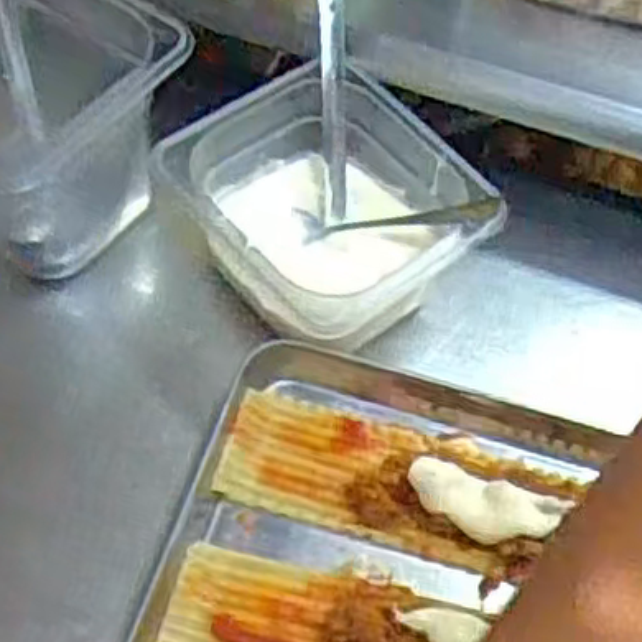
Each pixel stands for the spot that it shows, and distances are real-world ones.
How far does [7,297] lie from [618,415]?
0.418 meters

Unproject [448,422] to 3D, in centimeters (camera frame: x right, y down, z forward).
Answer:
(8.0, 6.4, 67.2)

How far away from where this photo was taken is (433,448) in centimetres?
65.6

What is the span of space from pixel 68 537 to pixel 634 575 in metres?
0.352

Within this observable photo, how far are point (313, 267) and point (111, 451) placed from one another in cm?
17.7

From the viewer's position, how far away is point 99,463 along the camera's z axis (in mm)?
647

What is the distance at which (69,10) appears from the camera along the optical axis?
26.73 inches

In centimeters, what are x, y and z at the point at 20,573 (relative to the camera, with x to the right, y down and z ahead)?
(-16.5, 13.9, 60.2)

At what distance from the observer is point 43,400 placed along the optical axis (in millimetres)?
666

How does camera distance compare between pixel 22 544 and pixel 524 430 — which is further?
pixel 524 430

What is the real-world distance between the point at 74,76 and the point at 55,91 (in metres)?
0.018

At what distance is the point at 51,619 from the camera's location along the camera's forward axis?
1.927 feet

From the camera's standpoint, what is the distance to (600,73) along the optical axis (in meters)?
0.690

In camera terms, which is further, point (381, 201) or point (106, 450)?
point (381, 201)

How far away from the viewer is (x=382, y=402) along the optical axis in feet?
2.252

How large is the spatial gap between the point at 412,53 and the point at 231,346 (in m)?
0.224

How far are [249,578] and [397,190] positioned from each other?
0.275m

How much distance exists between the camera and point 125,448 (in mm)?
656

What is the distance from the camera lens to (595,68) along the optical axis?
69.3 centimetres

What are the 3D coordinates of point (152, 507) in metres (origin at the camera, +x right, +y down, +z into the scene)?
(-0.098, 0.109, 0.632)
